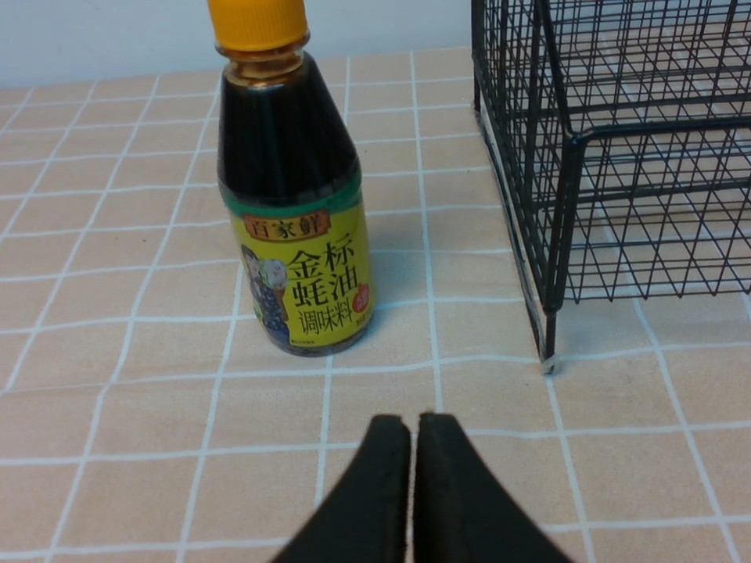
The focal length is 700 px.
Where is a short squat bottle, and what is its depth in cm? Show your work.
Pixel: (293, 203)
Opposite edges: (218, 182), (360, 166)
Apparent size = √((360 - 218)² + (182 - 166)²) = 143 px
Physical size ≈ 5.5 cm
Distance from the camera = focal length · physical size / apparent size = 700 · 5.5 / 143 = 26.9 cm
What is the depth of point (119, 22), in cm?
52.8
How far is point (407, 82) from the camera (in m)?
0.514
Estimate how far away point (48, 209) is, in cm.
42.1
